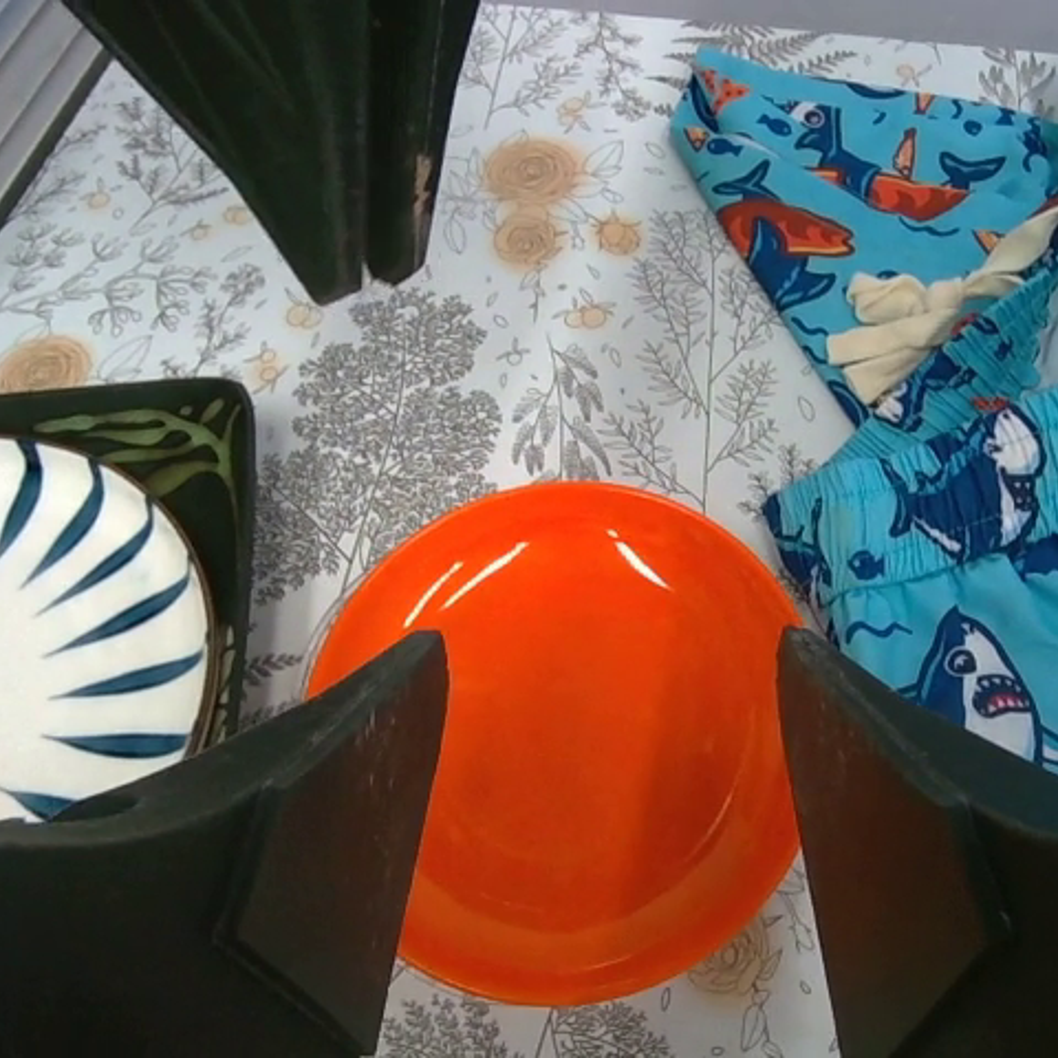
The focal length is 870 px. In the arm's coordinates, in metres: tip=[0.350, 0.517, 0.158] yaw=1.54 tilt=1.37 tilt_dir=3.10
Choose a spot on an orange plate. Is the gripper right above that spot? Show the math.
Orange plate: pixel (609, 821)
Going straight down, the gripper lands at: (612, 794)
Error right in the picture: about -0.001 m
Error up in the picture: about -0.008 m
Picture right, in the arm's axes = (cos(yaw), sin(yaw)) = (cos(1.54), sin(1.54)) = (0.031, 1.000)
Picture up, in the arm's axes = (-sin(yaw), cos(yaw)) = (-1.000, 0.031)
Move = error right * picture right + error up * picture up = -0.001 * (0.031, 1.000) + (-0.008) * (-1.000, 0.031) = (0.008, -0.001) m
New position = tip + move = (0.350, 0.517) + (0.008, -0.001) = (0.358, 0.516) m
Length of the move = sqrt(0.008^2 + (-0.001)^2) = 0.008 m
Lined up (within 0.02 m)? 0.008 < 0.02, so yes
